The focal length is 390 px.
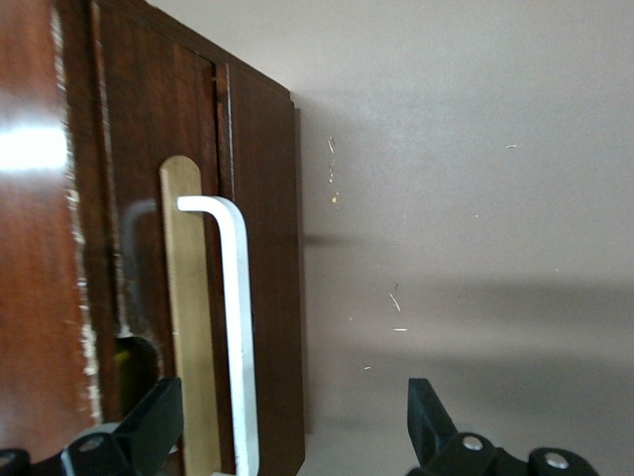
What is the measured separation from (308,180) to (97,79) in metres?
0.199

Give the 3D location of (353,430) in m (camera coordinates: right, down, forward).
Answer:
(0.030, 0.172, 0.349)

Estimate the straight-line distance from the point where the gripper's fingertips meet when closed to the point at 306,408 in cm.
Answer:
21.9

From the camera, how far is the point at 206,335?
0.676 ft

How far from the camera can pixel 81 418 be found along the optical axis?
0.158 metres

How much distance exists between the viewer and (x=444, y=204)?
0.299 metres

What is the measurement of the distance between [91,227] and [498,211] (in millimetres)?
263

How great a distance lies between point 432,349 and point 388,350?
0.119 ft

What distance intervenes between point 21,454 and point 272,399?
8.08 inches

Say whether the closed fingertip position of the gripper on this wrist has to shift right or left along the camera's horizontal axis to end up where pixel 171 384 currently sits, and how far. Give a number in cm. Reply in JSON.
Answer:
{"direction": "left", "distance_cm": 4.4}

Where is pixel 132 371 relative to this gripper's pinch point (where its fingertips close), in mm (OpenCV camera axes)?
(-73, -5, 4)

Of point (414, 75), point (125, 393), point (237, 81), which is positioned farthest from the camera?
point (414, 75)

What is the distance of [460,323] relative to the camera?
0.306 meters

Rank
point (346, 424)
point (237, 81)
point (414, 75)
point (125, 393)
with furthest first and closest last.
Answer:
point (346, 424), point (414, 75), point (237, 81), point (125, 393)

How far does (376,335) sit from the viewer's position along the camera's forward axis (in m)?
0.330

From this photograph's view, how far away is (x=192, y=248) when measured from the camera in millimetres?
195

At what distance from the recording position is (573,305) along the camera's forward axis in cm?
27.8

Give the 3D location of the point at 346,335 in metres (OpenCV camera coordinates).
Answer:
(0.023, 0.082, 0.340)

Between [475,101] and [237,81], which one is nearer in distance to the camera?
[237,81]

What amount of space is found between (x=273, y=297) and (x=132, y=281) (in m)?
0.138

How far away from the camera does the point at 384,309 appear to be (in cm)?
32.5

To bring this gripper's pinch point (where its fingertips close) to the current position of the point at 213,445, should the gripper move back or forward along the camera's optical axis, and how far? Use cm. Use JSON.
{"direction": "forward", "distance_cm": 4.8}

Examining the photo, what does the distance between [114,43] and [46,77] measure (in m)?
0.030

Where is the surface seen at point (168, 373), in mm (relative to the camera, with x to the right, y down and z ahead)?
(-72, 63, 183)

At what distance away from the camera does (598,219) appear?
26.6 centimetres

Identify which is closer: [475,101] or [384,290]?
[475,101]

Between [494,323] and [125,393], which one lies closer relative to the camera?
[125,393]
